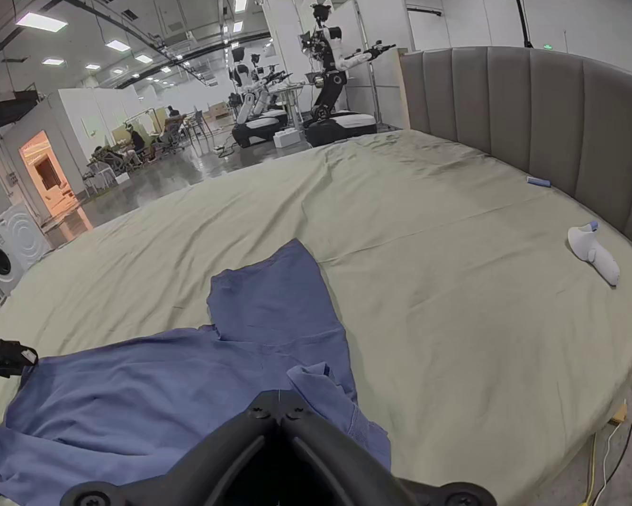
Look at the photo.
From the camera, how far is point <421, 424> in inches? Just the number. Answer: 7.9
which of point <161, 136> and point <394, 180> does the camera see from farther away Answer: point <161, 136>
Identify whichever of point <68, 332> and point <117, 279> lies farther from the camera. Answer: point <117, 279>
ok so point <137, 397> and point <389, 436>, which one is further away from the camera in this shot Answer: point <137, 397>
